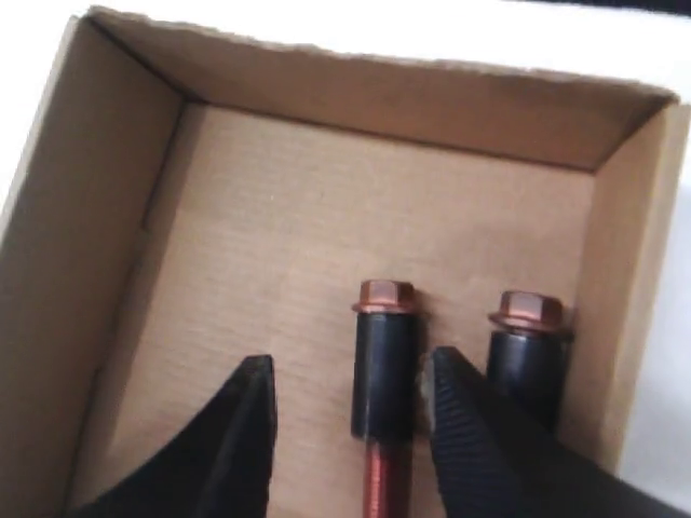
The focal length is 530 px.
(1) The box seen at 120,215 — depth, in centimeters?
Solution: 17.9
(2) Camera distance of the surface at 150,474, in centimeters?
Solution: 7.2
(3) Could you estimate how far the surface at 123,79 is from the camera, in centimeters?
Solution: 16.7
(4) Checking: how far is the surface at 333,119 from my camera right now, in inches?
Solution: 7.1
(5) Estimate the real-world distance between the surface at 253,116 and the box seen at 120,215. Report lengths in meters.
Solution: 0.058
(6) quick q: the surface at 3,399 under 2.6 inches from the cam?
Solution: Nope
